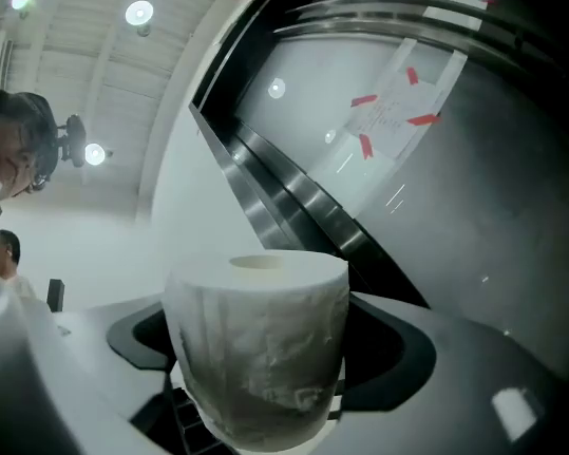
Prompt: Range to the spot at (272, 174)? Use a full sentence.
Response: From the lens, the spot at (272, 174) is about 71.9 centimeters away.

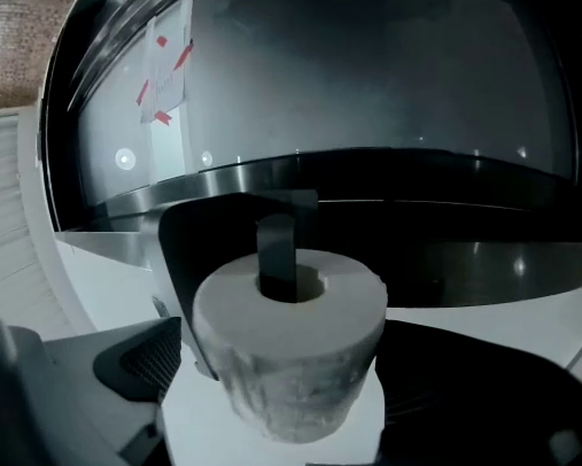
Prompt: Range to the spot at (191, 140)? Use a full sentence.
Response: From the lens, the spot at (191, 140) is about 40.5 centimeters away.

